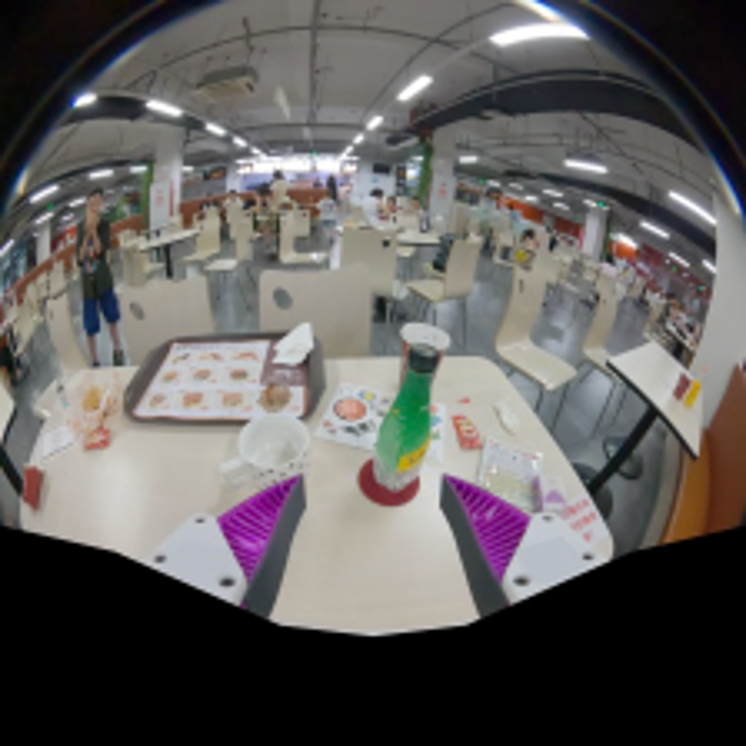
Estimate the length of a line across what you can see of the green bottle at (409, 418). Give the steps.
Actual span ≈ 4.1 cm
Edges: (388, 413), (427, 423)
Span in pixels = √((427 - 388)² + (423 - 413)²) = 40 px
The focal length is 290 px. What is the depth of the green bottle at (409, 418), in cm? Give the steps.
Depth = focal length × actual span / span in pixels = 290 × 4.1 / 40 = 29.7 cm
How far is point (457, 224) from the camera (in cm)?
536.5
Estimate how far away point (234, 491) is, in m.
0.35
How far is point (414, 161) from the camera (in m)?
5.99
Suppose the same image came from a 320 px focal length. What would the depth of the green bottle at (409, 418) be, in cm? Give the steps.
Depth = focal length × actual span / span in pixels = 320 × 4.1 / 40 = 32.8 cm
